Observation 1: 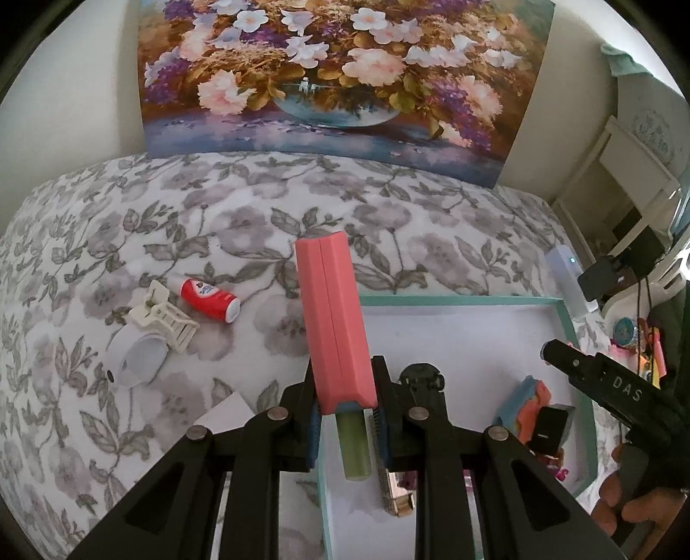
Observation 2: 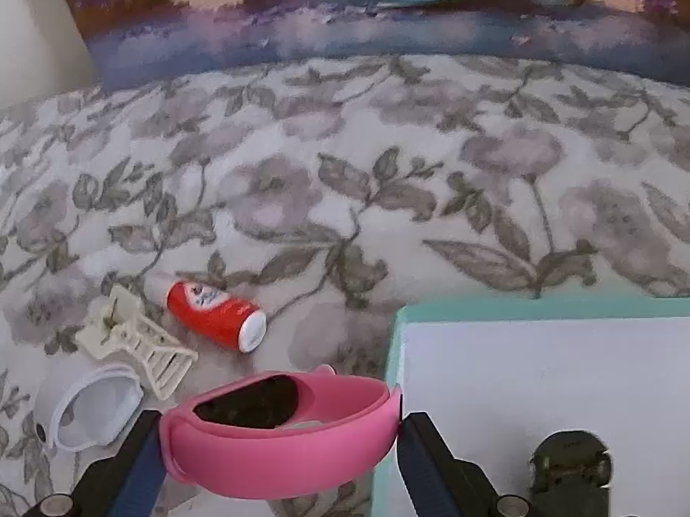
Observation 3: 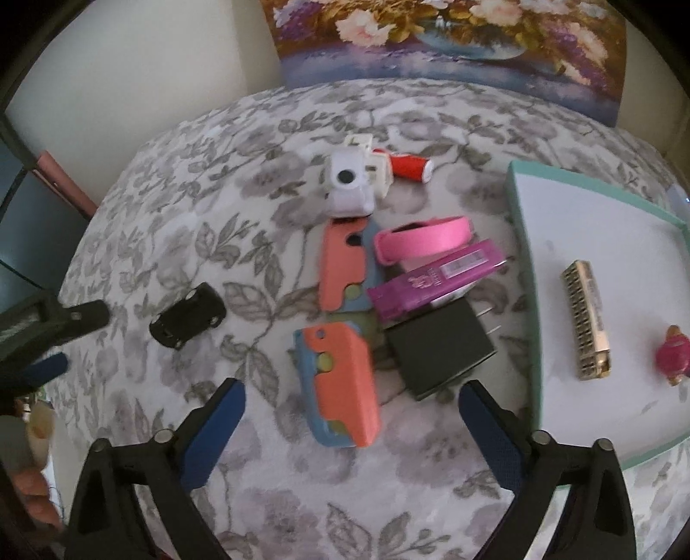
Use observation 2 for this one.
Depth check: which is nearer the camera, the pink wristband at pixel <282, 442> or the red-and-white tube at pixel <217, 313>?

The pink wristband.

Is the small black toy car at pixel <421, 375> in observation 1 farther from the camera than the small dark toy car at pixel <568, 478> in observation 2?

Yes.

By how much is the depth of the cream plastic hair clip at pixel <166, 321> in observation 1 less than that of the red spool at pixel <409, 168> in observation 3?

2.7 cm.

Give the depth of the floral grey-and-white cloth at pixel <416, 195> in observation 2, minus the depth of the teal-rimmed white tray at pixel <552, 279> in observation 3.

9.4 cm.

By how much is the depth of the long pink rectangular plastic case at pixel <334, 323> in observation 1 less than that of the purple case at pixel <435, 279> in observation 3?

4.1 cm.

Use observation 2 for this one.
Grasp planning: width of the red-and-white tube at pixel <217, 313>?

Around 2.5 cm.

